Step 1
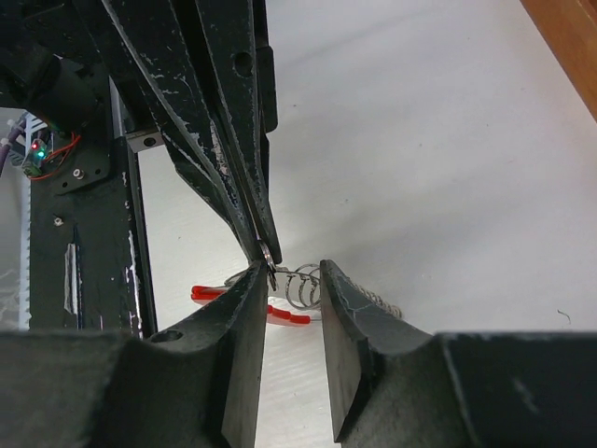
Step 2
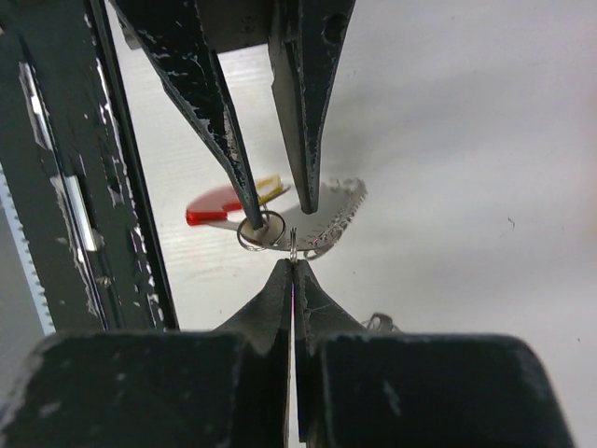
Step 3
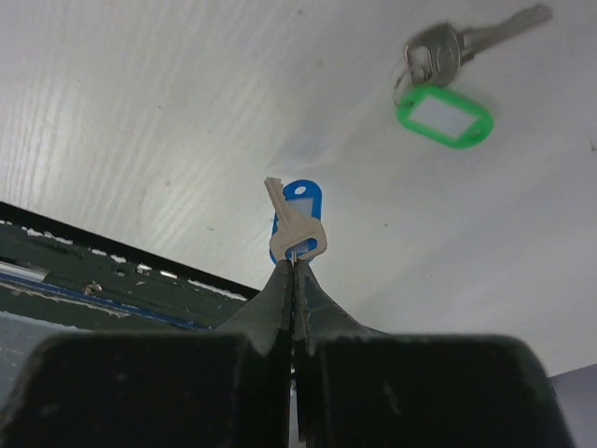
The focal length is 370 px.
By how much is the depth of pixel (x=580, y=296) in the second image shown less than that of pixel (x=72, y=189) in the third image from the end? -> 66 millimeters
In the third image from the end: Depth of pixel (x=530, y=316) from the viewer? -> about 255 millimeters
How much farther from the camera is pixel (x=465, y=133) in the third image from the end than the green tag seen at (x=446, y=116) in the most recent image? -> 150 millimeters
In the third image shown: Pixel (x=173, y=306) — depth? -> about 282 millimeters
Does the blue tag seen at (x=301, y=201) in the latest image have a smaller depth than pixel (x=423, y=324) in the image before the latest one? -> yep
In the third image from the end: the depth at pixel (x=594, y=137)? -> about 285 millimeters
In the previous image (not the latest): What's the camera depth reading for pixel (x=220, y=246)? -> about 327 millimeters
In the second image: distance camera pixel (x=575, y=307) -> about 311 millimeters
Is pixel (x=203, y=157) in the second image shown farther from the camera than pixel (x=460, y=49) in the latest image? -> yep
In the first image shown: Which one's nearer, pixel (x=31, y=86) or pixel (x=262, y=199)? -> pixel (x=262, y=199)
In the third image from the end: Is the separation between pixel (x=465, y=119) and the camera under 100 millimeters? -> nope
